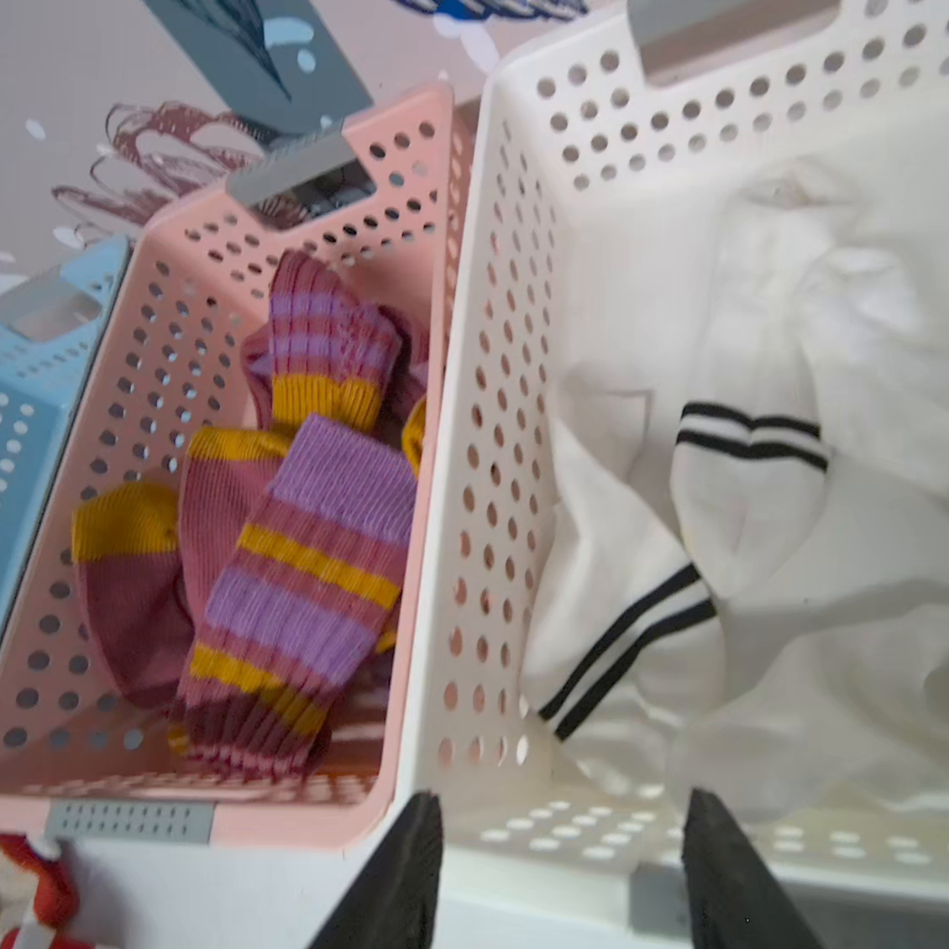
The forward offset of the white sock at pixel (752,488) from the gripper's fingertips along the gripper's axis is 0.127 m.
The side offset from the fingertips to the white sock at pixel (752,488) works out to 0.071 m right.
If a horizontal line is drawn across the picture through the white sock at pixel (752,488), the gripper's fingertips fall below it.
